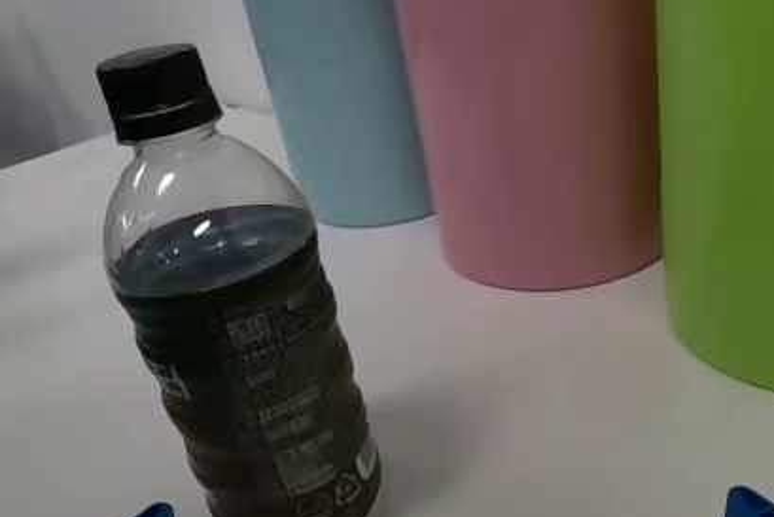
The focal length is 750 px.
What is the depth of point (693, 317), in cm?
34.6
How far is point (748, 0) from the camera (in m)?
0.252
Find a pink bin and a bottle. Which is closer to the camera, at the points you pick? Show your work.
Pink bin: at (528, 33), depth ≈ 35.6 cm
Bottle: at (218, 273), depth ≈ 22.7 cm
Comparison: 22.7 < 35.6
Answer: bottle
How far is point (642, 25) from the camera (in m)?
0.365
